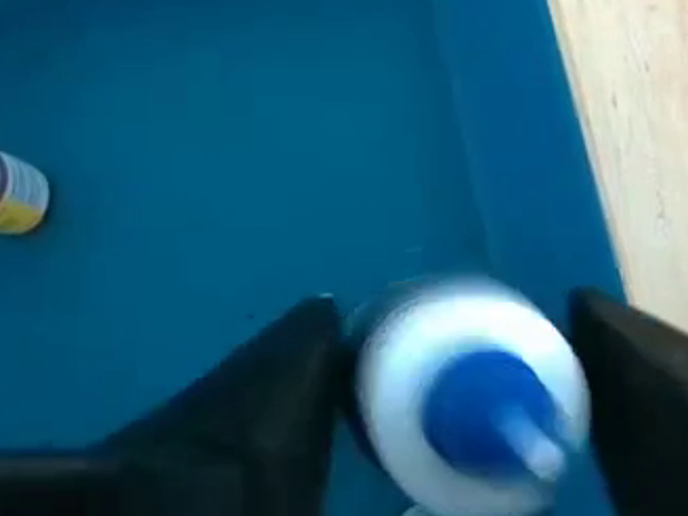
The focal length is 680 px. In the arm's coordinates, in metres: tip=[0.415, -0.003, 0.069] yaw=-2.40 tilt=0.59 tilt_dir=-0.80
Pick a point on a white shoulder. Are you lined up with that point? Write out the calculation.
White shoulder: at (399, 366)
Going straight down, the gripper lands at: (456, 311)
Gap right in the picture ≈ -0.009 m
Gap up in the picture ≈ -0.008 m
Picture right, in the arm's axes = (cos(yaw), sin(yaw)) = (cos(-2.40), sin(-2.40)) = (-0.737, -0.675)
Picture up, in the arm's axes = (-sin(yaw), cos(yaw)) = (0.675, -0.737)
Move = gap right × picture right + gap up × picture up = -0.009 × (-0.737, -0.675) + (-0.008) × (0.675, -0.737) = (0.001, 0.012) m
Target = tip + move = (0.415, -0.003) + (0.001, 0.012) = (0.416, 0.009) m
Distance to move = √(0.001² + 0.012²) = 0.012 m
Lined up (within 0.02 m)? 0.012 < 0.02, so yes
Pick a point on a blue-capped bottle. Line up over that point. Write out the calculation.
Blue-capped bottle: at (470, 399)
Going straight down, the gripper lands at: (456, 311)
Gap right in the picture ≈ -0.001 m
Gap up in the picture ≈ -0.013 m
Picture right, in the arm's axes = (cos(yaw), sin(yaw)) = (cos(-2.40), sin(-2.40)) = (-0.737, -0.675)
Picture up, in the arm's axes = (-sin(yaw), cos(yaw)) = (0.675, -0.737)
Move = gap right × picture right + gap up × picture up = -0.001 × (-0.737, -0.675) + (-0.013) × (0.675, -0.737) = (-0.008, 0.010) m
Target = tip + move = (0.415, -0.003) + (-0.008, 0.010) = (0.407, 0.007) m
Distance to move = √((-0.008)² + 0.010²) = 0.013 m
Lined up before the move (within 0.02 m)? 0.013 < 0.02, so yes
